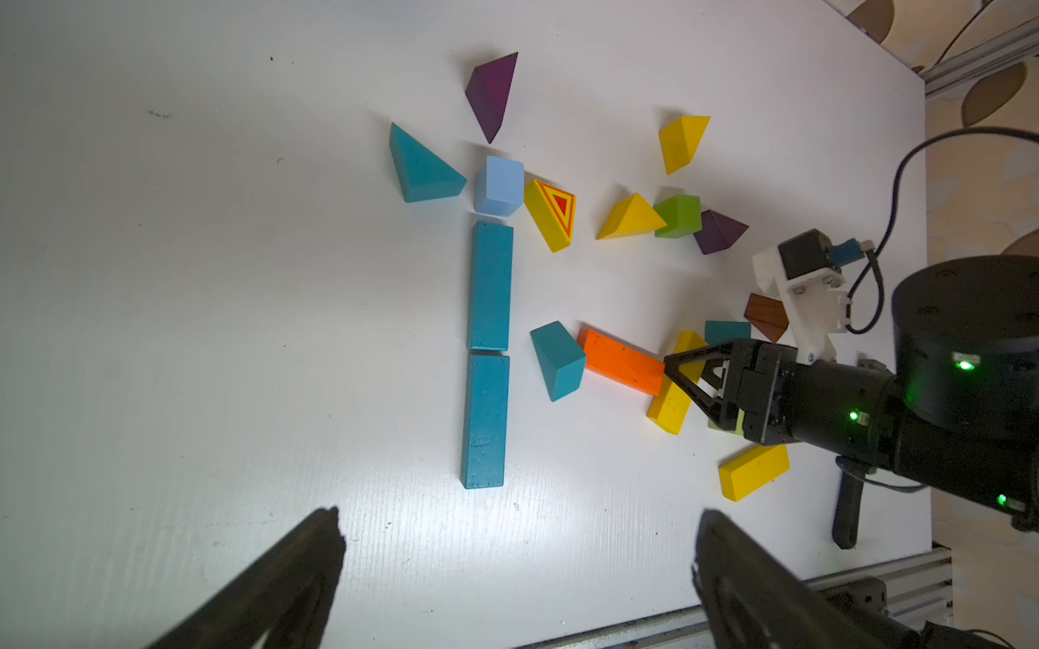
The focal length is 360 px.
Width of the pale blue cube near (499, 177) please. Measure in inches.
About 1.4 inches
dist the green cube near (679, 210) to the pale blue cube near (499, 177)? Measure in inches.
About 6.9 inches
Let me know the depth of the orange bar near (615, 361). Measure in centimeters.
About 31.3 centimeters
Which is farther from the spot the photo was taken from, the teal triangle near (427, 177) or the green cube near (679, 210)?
The green cube
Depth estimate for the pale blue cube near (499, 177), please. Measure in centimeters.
About 26.0 centimeters
